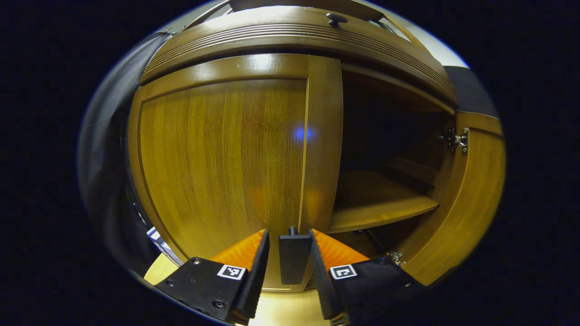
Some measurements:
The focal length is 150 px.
Which is nearest the camera out of the point at (241, 208) and the shelf seen at (376, 203)?

The point at (241, 208)

What distance is there between the point at (241, 208) and the point at (197, 98), in mm?

134 mm

Find the distance between the point at (197, 98) and the camera. I need it in mm.

104 mm

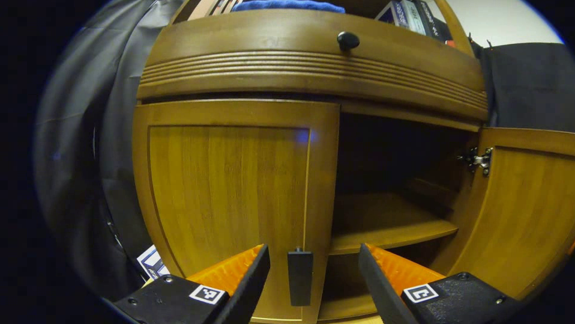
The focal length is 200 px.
Which is nearest the camera out of the wooden shoe cabinet seen at (315, 60) and the point at (174, 253)?

The wooden shoe cabinet seen at (315, 60)

What distance is there between the wooden shoe cabinet seen at (315, 60) and the round knob seen at (347, 39), in mm?

48 mm

Find the distance between the point at (186, 36) and the camera. I need it in mm.

180 mm

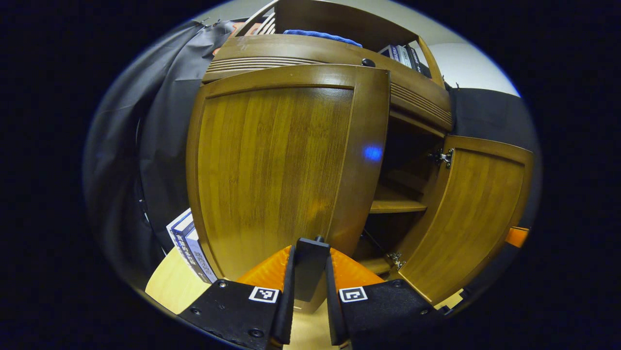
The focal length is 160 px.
Which is nearest the camera out of the dark handle seen at (310, 257) and the inner shelf seen at (395, 206)?

The dark handle

What distance is there between the inner shelf seen at (395, 206) and the dark handle seen at (310, 257), in mm?

270 mm

Find the distance between the point at (316, 138) and the camera. I need it in mm.

136 mm

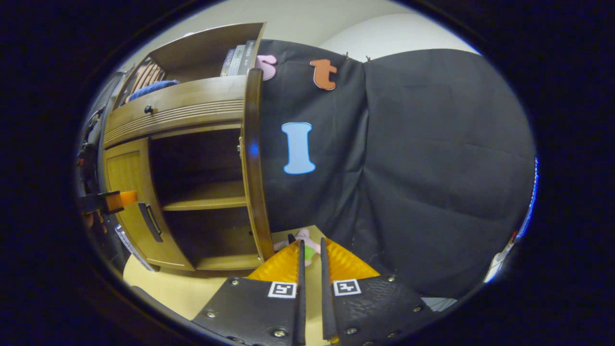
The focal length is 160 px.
Which is nearest the camera out of the point at (333, 178) and the point at (402, 203)?

The point at (402, 203)

What distance is there between the point at (316, 192) and the point at (333, 178), in mm?

146 mm

Find the distance between the point at (424, 243) and the camera. I need it in mm.

584 mm

